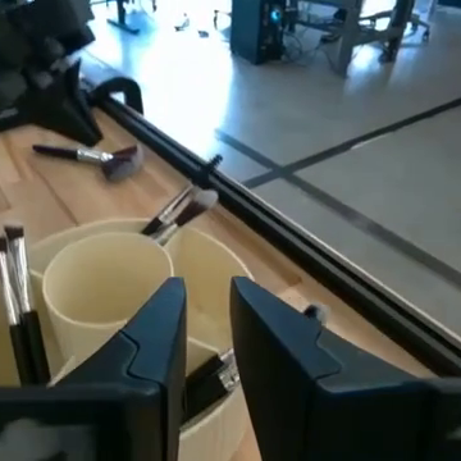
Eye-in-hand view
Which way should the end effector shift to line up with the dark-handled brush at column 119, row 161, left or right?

left

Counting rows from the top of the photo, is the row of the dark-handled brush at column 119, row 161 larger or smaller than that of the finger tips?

smaller

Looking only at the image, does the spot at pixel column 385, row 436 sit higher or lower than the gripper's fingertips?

lower

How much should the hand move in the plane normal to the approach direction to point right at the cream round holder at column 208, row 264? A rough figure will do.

right: 1 centimetre / down: 5 centimetres

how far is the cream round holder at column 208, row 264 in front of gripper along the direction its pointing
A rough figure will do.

13 centimetres

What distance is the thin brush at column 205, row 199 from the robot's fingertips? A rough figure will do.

14 centimetres

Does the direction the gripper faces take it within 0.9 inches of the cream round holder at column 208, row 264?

no

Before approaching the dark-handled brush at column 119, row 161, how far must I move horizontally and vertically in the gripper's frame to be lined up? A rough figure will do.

left: 8 centimetres / down: 4 centimetres

